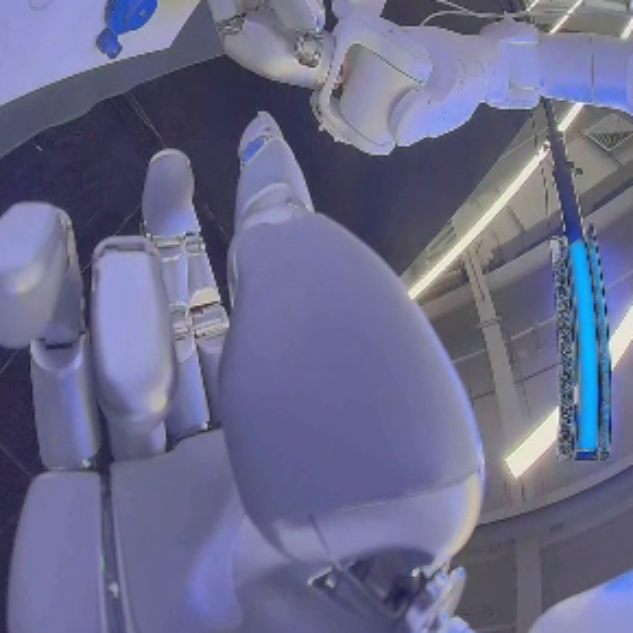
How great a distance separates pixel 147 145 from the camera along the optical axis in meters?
0.823

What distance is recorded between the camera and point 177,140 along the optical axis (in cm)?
90.8

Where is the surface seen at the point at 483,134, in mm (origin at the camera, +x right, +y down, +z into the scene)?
(861, -673, 1231)

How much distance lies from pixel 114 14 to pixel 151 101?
2.886ft

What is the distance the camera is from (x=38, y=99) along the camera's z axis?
154 millimetres

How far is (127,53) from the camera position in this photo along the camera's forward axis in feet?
0.775

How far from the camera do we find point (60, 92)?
179 millimetres

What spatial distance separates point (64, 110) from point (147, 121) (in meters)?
0.783

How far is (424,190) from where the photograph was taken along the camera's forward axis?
50.61 inches

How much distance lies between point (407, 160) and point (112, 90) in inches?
46.80

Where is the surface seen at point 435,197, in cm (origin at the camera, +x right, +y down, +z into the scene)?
(58.3, -43.2, 131.3)

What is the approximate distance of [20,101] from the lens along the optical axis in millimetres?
133

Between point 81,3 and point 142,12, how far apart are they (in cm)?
6.8

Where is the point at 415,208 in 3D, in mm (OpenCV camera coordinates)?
(478, -390, 1315)

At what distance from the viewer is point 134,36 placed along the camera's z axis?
0.718 feet

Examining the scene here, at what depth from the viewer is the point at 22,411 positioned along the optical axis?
1.502 feet

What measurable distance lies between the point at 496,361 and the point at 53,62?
9.007 ft
